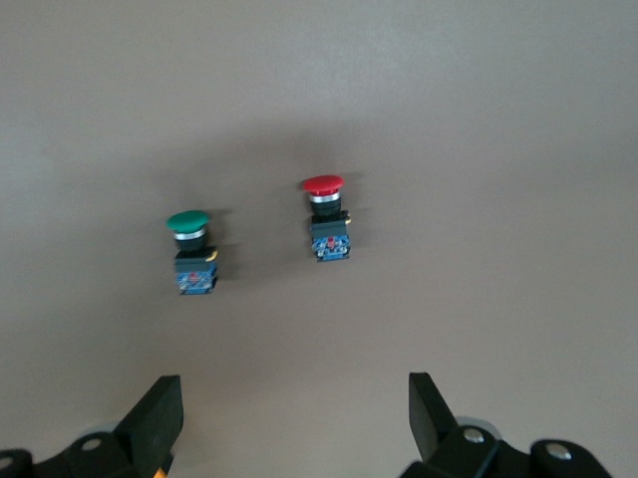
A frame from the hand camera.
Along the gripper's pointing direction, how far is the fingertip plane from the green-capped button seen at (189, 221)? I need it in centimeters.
21.2 cm in the pointing direction.
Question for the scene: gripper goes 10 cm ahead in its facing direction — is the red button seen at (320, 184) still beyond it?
yes
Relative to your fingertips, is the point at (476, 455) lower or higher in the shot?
The point at (476, 455) is lower in the shot.
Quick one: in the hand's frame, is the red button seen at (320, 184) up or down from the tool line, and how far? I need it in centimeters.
Go 8.8 cm up.
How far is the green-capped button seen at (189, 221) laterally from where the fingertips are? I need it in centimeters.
My estimate is 11.2 cm left.
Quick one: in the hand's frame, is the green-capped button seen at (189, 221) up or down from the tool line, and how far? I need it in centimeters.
Move 5.4 cm up.
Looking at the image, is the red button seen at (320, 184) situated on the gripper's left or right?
Pretty sure it's right.
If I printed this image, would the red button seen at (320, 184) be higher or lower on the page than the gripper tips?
The red button seen at (320, 184) is higher in the image.
